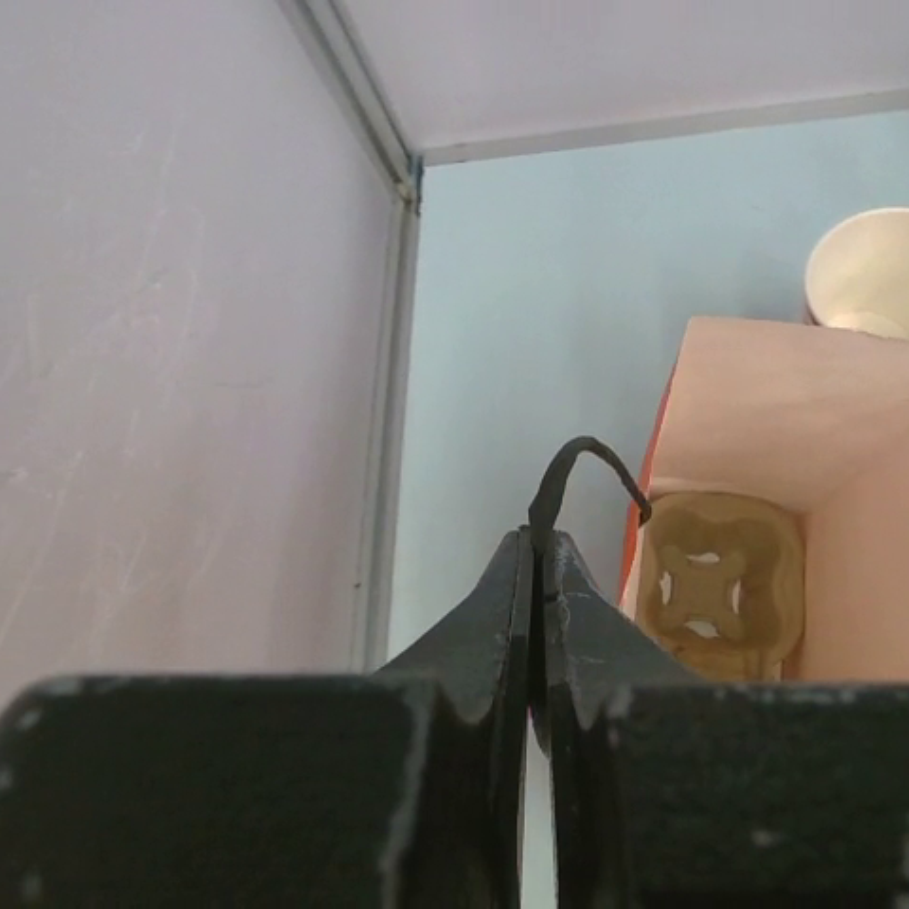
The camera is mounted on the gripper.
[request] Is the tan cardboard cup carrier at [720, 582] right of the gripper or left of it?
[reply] Hmm, right.
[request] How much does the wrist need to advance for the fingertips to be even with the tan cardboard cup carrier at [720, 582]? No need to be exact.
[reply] I'd say 0.13 metres.
